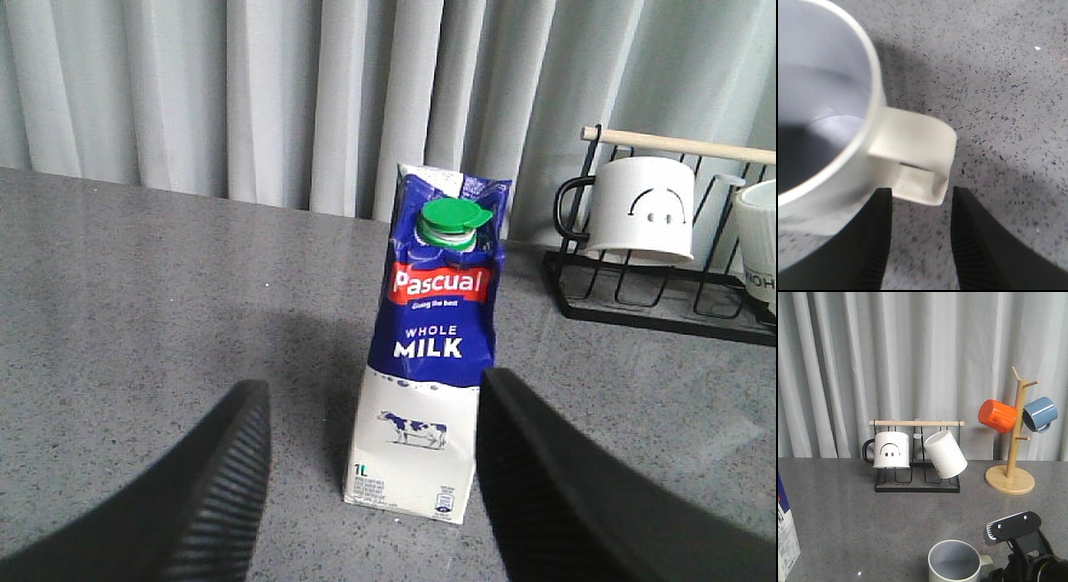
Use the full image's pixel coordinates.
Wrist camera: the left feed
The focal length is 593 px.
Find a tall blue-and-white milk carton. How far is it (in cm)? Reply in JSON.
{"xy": [429, 363], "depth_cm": 31.0}
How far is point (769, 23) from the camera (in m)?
0.633
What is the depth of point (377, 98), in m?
0.723
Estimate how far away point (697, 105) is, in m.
0.662
